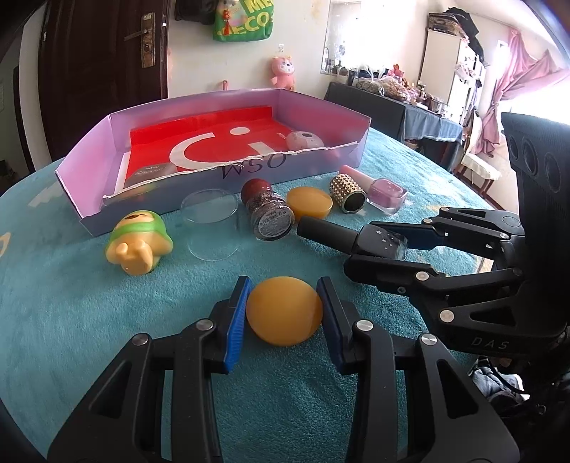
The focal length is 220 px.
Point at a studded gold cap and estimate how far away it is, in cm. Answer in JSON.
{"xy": [348, 194], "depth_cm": 17.4}
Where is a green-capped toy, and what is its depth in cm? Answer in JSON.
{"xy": [139, 242], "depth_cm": 10.4}
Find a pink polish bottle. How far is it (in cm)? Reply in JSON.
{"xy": [387, 194], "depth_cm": 18.7}
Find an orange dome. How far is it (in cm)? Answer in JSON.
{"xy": [284, 311], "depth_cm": 9.6}
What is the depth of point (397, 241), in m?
0.129
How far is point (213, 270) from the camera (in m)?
0.131
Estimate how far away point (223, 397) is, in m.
0.076
